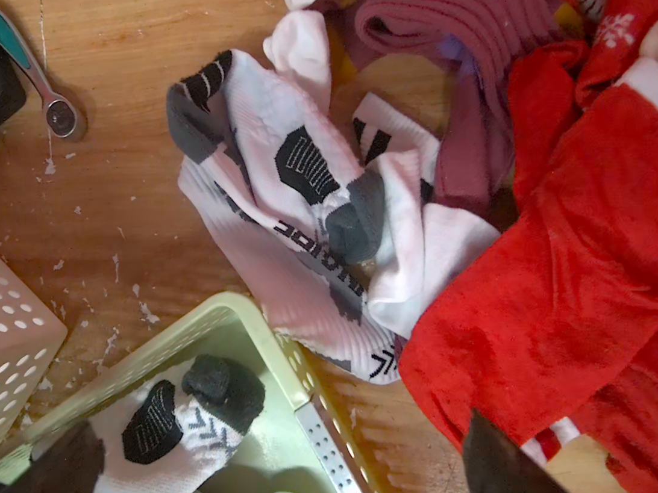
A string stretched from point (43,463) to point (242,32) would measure 29 cm.
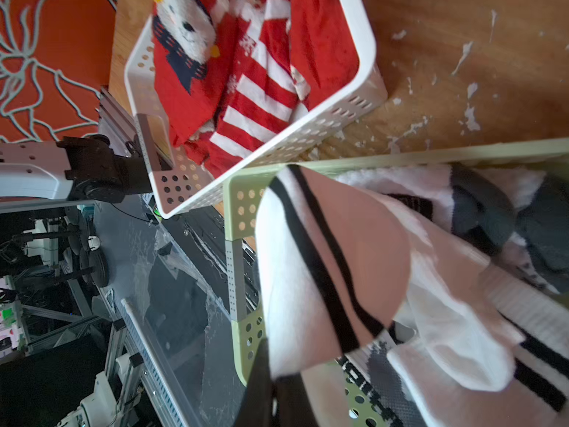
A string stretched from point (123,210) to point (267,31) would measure 55 cm.
